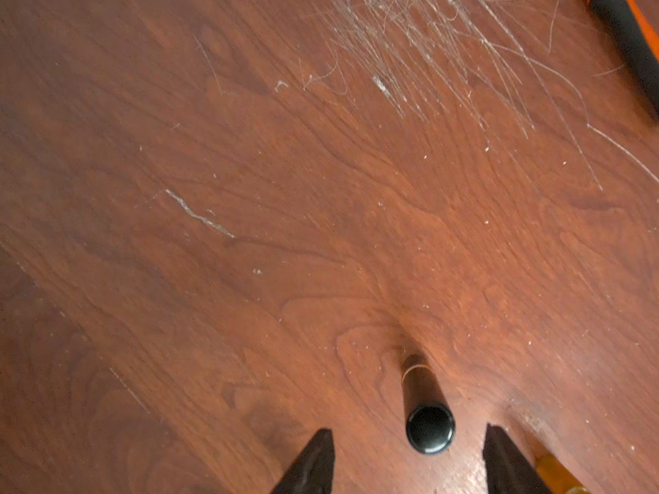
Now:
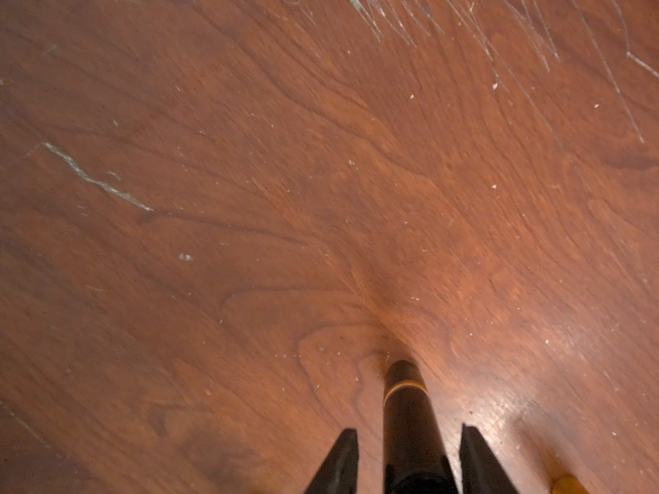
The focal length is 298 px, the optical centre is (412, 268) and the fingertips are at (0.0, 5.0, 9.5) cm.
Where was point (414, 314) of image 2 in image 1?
[425, 318]
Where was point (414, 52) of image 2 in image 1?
[427, 126]
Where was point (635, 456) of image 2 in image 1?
[605, 442]
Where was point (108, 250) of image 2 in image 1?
[202, 265]
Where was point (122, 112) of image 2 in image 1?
[220, 168]
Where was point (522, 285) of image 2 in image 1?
[509, 298]
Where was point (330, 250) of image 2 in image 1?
[362, 268]
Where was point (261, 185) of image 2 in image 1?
[314, 219]
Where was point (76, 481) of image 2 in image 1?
[166, 440]
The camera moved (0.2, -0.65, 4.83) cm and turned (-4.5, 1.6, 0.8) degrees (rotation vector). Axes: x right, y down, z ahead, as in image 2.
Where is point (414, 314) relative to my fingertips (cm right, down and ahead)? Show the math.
In image 1: (425, 318)
Lens distortion: small
Corrected for the turn = (425, 318) rotated by (4.5, -1.6, -0.8) degrees = (417, 294)
Disparity in y = 294 − 314 = -20 px
Pixels from centre = 294 − 268 = 26 px
Depth = (focal length × move down − pixels from centre × move ahead) ÷ disparity = (298 × (-0.65) − 26 × 4.83) ÷ (-20) = (-193.7 − 125.58) ÷ (-20) = -319.28 ÷ (-20) = 16.0 cm
Right of the camera ≈ 0.1 cm
Down from the camera ≈ 2.3 cm
Offset = (right, down, depth) − fingertips = (0.1, 2.3, 16.0) − (0.0, 5.0, 9.5) = (0.1, -2.7, 6.5) cm
Between the fingers? no
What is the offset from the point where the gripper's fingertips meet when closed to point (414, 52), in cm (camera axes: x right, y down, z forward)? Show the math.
In image 1: (427, 126)
Lens distortion: small
Corrected for the turn = (427, 126) rotated by (4.5, -1.6, -0.8) degrees = (417, 96)
Disparity in y = 96 − 52 = 44 px
Pixels from centre = 96 − 268 = -172 px
Depth = (focal length × move down − pixels from centre × move ahead) ÷ disparity = (298 × (-0.65) − (-172) × 4.83) ÷ 44 = (-193.7 − (-830.76)) ÷ 44 = 637.06 ÷ 44 = 14.5 cm
Right of the camera ≈ 0.1 cm
Down from the camera ≈ -9.9 cm
Offset = (right, down, depth) − fingertips = (0.1, -9.9, 14.5) − (0.0, 5.0, 9.5) = (0.1, -14.9, 5.0) cm
Between the fingers? no
